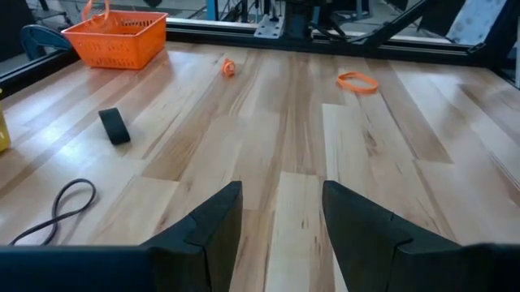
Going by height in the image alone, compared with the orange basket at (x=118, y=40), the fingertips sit lower.
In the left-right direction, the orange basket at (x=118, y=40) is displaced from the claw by 22.1 cm to the left.
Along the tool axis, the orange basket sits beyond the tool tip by 31.5 cm.
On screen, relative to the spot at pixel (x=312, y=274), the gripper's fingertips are higher.
